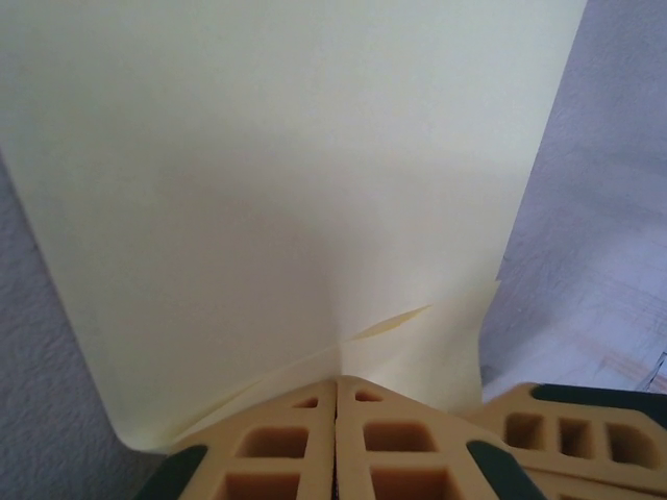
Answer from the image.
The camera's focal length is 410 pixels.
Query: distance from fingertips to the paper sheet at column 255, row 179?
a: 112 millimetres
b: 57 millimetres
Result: b
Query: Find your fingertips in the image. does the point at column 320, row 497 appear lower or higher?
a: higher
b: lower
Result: b
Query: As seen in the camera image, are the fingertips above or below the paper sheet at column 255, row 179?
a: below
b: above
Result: a
